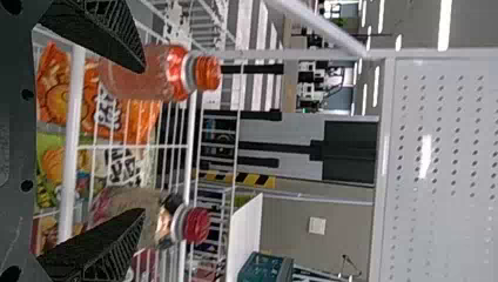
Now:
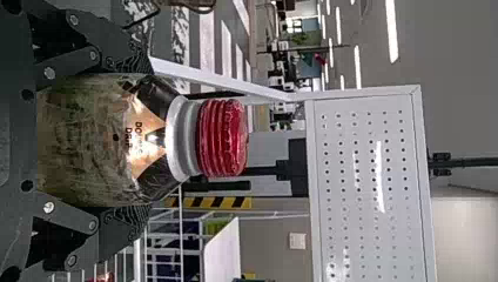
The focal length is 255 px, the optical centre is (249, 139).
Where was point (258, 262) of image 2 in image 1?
[275, 241]
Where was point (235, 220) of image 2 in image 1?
[259, 196]
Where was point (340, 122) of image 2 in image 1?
[423, 86]
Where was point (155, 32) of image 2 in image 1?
[196, 0]
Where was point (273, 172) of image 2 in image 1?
[305, 151]
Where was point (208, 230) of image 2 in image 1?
[231, 202]
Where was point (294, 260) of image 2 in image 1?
[311, 244]
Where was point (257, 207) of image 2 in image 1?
[281, 187]
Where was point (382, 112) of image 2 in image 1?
[477, 78]
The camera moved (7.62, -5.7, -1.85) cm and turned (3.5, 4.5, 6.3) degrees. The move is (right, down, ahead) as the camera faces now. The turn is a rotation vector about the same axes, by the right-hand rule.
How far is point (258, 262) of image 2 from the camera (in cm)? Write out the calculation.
Same point in image 1: (275, 241)
Lens distortion: small
With the camera's turn undone = (275, 241) rotated by (-3.5, -4.5, -6.3) degrees = (267, 256)
Disparity in x = 267 - 258 = 9 px, too small to triangulate
Depth by eye: about 213.6 cm
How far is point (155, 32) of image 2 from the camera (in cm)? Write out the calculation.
Same point in image 1: (196, 0)
Lens distortion: small
With the camera's turn undone = (196, 0) rotated by (-3.5, -4.5, -6.3) degrees = (163, 24)
Disparity in x = 163 - 155 = 8 px, too small to triangulate
Depth by eye: about 235.8 cm
